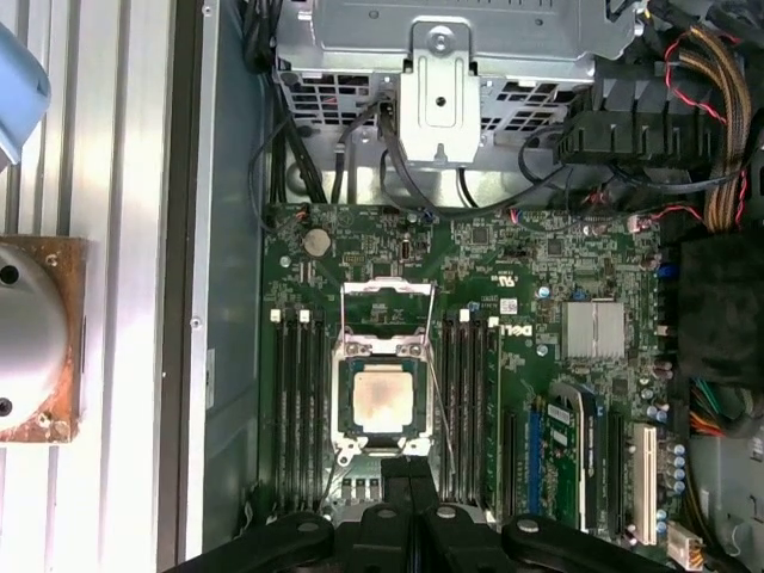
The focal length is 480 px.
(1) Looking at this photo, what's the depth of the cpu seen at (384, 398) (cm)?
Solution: The distance between the lens and the cpu seen at (384, 398) is 34 cm.
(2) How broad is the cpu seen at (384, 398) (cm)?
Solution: A gripper closing on the cpu seen at (384, 398) needs an opening of about 4 cm.
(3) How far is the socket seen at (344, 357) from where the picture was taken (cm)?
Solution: Along the camera's viewing axis, the socket seen at (344, 357) is 35 cm out.
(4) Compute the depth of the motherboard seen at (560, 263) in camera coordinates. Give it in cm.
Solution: The camera sees the motherboard seen at (560, 263) at a depth of 36 cm.
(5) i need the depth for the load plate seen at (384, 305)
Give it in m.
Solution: The distance from the camera to the load plate seen at (384, 305) is 0.36 m.
